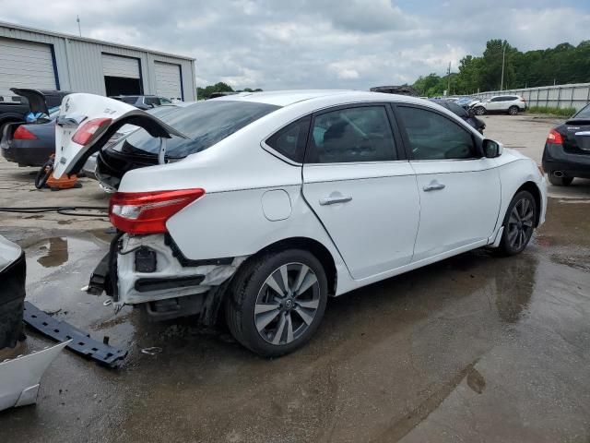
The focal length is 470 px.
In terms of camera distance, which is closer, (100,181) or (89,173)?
(100,181)

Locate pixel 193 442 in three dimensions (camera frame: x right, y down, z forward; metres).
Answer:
(-0.49, 1.06, 2.23)

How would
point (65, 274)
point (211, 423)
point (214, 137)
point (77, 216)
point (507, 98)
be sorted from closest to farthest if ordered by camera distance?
point (211, 423)
point (214, 137)
point (65, 274)
point (77, 216)
point (507, 98)

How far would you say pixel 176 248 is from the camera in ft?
7.97

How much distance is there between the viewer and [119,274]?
8.25ft

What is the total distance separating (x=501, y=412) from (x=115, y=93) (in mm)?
33574

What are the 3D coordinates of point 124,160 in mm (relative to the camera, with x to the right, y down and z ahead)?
(-1111, -400, 3047)

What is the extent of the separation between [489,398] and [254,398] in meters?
1.29

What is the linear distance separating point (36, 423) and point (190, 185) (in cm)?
142

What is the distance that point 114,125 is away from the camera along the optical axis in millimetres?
2510

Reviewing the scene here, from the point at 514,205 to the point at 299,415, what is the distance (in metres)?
3.13

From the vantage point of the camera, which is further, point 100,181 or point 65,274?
point 65,274

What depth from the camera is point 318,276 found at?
2975 millimetres

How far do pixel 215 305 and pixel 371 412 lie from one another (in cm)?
103

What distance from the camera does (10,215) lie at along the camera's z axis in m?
6.53

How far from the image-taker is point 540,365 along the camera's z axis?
2.85 metres

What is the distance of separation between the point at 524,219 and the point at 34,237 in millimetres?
5431

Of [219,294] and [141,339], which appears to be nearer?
[219,294]

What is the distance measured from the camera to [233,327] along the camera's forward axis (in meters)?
2.75

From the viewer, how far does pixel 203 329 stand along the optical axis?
3.29 metres

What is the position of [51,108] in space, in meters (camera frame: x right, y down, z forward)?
(-6.33, -2.93, 12.12)

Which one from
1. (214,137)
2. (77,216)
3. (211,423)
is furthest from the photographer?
(77,216)

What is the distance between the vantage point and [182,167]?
2473 mm
